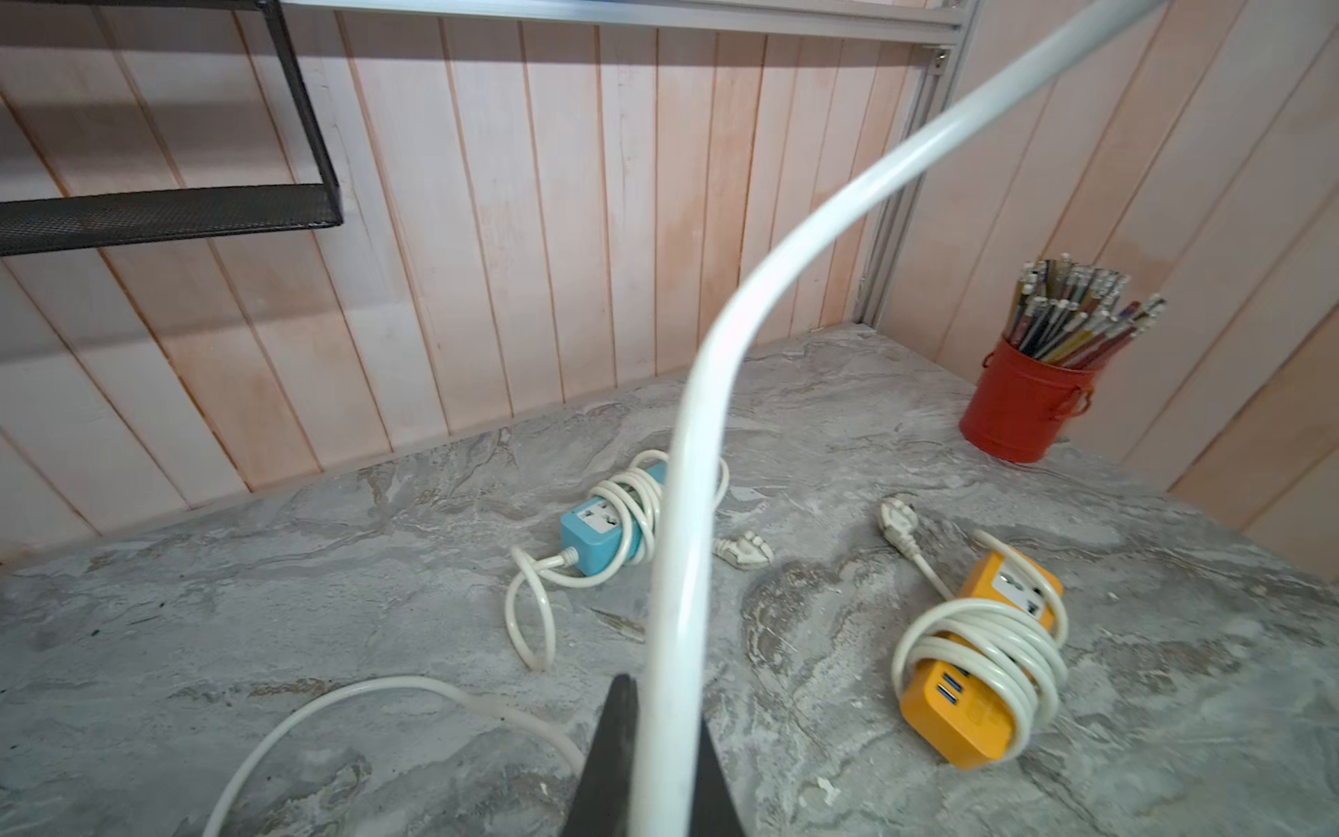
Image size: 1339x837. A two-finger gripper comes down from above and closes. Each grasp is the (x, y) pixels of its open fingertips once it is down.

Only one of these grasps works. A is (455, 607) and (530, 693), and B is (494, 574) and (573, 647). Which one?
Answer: B

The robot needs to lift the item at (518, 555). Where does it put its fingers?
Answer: [[516, 616], [559, 597]]

